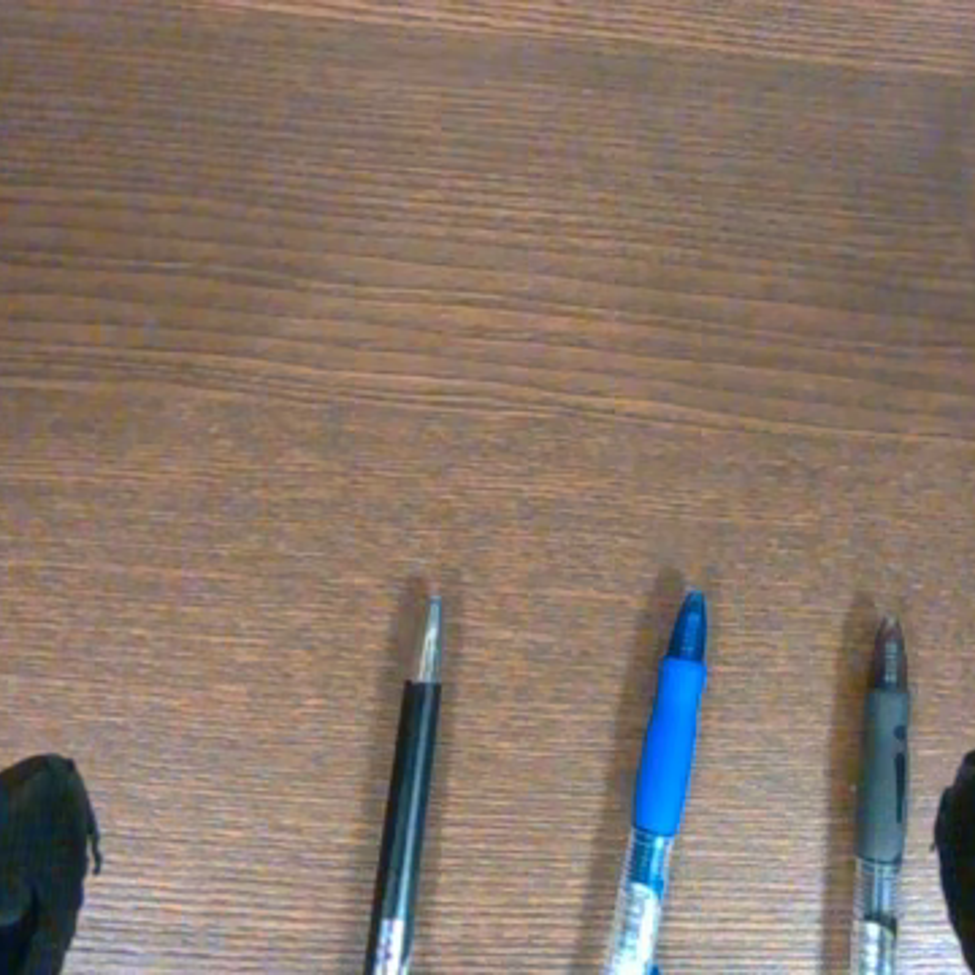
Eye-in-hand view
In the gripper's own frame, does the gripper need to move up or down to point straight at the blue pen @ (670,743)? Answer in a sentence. In gripper coordinates, pointing straight at the blue pen @ (670,743) requires the gripper to move down.
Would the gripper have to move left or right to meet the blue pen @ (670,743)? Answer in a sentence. Relative to the end effector, the blue pen @ (670,743) falls on the right.
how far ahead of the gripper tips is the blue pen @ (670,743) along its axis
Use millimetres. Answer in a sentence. In the pointing direction, the distance still to close between the jaws and the blue pen @ (670,743) is 90 mm.
